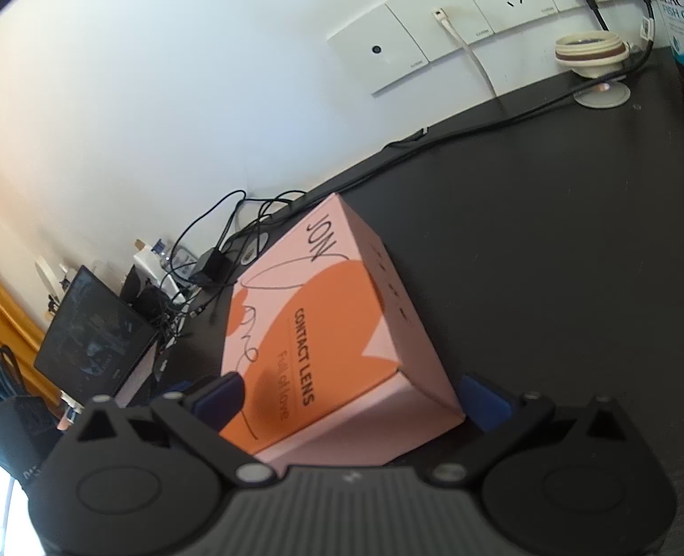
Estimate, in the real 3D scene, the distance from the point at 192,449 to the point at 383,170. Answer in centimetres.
Approximately 34.8 centimetres.
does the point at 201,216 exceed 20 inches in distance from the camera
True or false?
True
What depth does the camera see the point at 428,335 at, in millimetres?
Estimated at 184 millimetres.
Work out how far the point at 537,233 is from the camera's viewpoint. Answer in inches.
6.8 inches, roughly.
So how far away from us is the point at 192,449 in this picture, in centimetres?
6.2 centimetres.
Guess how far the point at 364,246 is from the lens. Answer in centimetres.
I'd say 17.8 centimetres.
